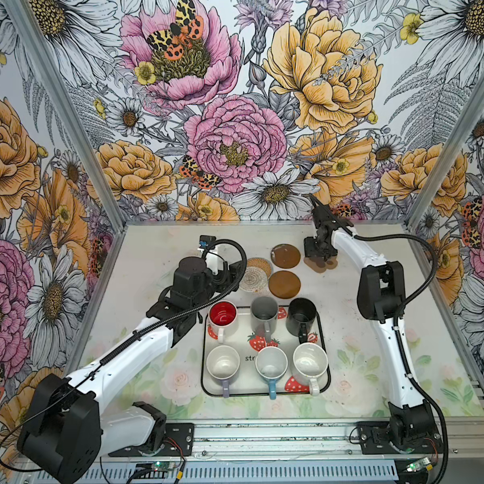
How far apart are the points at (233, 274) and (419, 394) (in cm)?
48.8
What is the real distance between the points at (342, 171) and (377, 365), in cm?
66.1
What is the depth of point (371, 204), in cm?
124.0
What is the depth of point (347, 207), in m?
1.241
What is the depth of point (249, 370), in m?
0.846
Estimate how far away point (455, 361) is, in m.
0.894
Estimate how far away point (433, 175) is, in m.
1.102
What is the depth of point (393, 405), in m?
0.693
